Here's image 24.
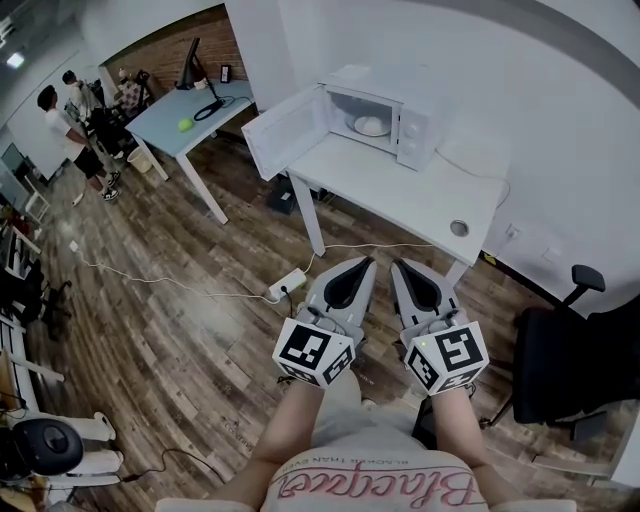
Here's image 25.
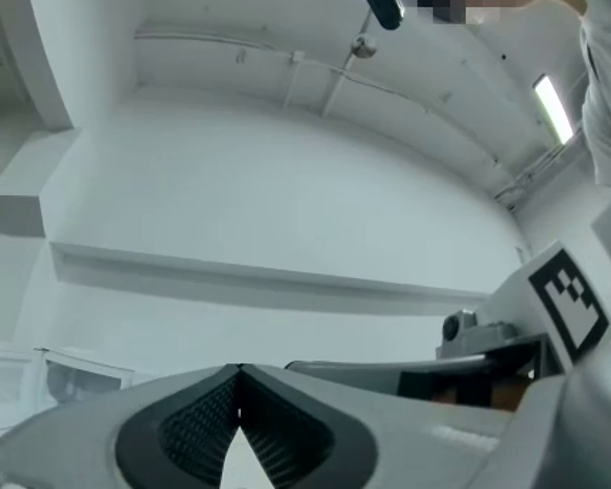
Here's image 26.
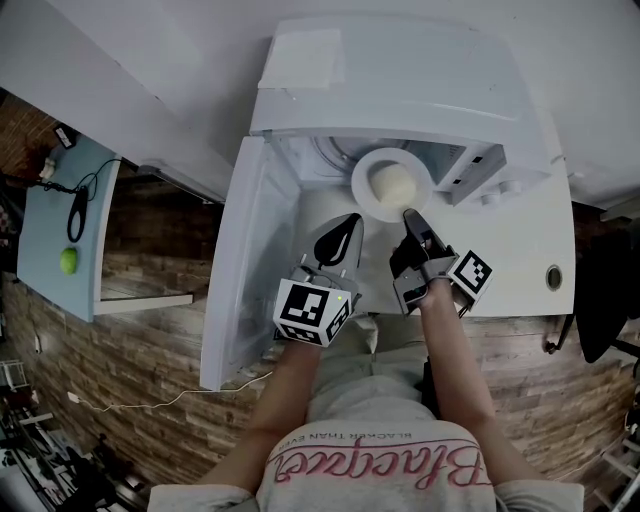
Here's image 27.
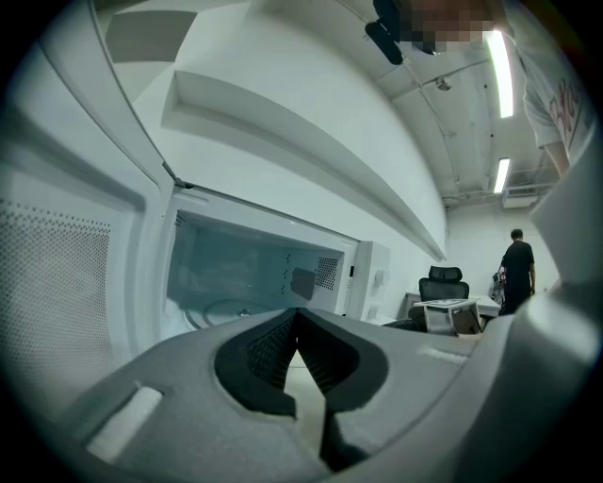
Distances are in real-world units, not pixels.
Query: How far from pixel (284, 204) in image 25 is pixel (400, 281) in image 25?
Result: They're about 817 mm apart.
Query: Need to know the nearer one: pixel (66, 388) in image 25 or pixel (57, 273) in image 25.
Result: Pixel (66, 388) in image 25 is closer.
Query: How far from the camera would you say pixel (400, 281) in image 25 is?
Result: It's 1285 mm away.
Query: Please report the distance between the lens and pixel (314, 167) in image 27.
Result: Roughly 682 mm.
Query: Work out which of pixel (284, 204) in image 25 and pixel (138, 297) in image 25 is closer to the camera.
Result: That's pixel (138, 297) in image 25.
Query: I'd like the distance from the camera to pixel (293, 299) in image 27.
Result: Maybe 398 mm.
